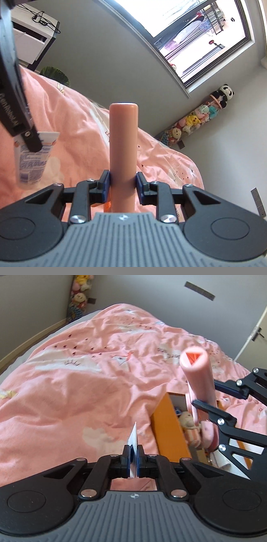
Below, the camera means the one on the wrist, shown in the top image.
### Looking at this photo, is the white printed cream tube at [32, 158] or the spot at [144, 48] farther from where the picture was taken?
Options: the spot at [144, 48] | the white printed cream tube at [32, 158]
the spot at [144, 48]

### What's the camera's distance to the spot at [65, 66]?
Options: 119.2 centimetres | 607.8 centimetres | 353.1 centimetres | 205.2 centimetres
119.2 centimetres

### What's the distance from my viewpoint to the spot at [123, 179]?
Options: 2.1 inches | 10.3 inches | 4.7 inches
4.7 inches

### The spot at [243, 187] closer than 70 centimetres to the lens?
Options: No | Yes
No

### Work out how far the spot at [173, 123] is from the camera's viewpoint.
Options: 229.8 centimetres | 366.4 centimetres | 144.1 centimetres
229.8 centimetres

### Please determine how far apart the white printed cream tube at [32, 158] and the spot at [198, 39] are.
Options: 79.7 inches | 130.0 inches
130.0 inches

